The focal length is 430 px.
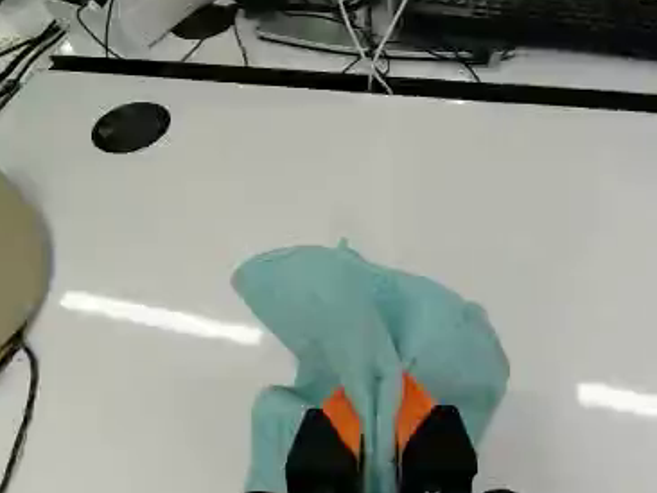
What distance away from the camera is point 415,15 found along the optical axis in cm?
56.7

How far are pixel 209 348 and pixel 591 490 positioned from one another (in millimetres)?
303

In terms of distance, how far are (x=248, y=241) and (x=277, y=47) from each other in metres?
0.32

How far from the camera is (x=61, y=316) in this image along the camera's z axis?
0.40m

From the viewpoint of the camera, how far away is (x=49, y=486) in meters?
0.30

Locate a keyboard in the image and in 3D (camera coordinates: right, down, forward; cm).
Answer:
[602,24], at (32.1, -25.8, 51.7)

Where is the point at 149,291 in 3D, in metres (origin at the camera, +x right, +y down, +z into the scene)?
(-0.158, 0.043, 0.400)

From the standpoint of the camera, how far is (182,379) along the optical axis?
0.34 m

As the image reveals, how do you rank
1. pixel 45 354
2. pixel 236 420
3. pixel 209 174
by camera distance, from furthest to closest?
pixel 209 174 → pixel 45 354 → pixel 236 420

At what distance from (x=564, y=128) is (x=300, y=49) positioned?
34.4 centimetres

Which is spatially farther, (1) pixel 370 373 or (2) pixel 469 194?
(2) pixel 469 194

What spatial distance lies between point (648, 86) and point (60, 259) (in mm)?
654

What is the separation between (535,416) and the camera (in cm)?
28.1

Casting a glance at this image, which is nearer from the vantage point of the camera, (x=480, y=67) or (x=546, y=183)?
(x=546, y=183)

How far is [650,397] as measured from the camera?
27.7cm

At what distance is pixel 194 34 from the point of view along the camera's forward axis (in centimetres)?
65.7

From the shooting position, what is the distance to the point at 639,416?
26.9 cm

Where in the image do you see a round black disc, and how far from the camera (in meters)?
(130, 124), 0.556 meters

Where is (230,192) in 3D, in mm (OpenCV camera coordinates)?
(-98, -51, 466)

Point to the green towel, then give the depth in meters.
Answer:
(376, 307), 0.162 meters
